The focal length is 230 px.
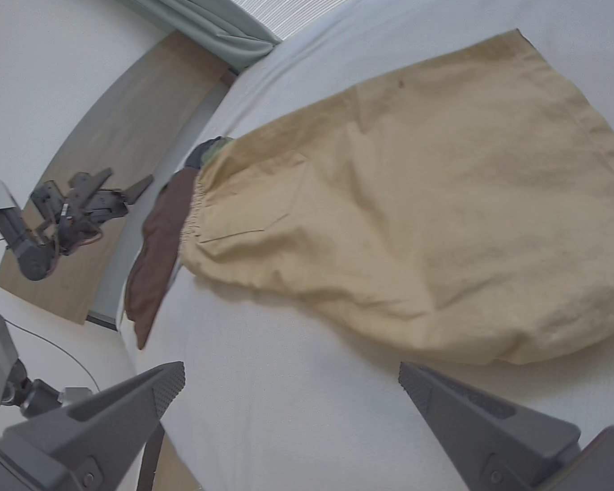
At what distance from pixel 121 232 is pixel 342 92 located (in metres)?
0.922

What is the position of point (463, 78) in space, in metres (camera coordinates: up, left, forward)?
(0.146, -0.140, 0.156)

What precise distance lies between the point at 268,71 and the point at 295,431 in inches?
35.77

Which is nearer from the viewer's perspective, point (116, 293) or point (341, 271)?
point (341, 271)

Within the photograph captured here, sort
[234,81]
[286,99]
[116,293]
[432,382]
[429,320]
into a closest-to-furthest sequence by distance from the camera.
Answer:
1. [432,382]
2. [429,320]
3. [286,99]
4. [116,293]
5. [234,81]

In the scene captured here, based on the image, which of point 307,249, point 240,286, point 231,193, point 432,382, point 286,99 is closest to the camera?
point 432,382

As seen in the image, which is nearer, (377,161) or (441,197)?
(441,197)

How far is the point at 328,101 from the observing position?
0.242 metres

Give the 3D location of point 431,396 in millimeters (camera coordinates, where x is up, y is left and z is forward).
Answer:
(-54, -46, 69)

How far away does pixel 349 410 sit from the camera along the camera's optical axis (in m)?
0.124

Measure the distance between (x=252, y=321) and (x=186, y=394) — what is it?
0.470ft

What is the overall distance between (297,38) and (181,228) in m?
0.885

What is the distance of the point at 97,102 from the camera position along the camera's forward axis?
2.126 ft

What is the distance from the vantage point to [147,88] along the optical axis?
0.801 m

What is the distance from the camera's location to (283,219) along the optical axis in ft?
0.708

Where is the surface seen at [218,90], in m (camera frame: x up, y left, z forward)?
(0.856, 0.476, 1.080)

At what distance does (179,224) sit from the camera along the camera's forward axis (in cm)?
42.8

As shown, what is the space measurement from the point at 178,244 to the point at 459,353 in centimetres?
45.2

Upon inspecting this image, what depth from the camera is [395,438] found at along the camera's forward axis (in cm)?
10.0

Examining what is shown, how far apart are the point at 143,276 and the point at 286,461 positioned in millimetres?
475

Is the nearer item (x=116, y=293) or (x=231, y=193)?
(x=231, y=193)

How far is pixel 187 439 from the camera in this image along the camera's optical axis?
0.195 m

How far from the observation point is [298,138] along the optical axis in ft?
0.876
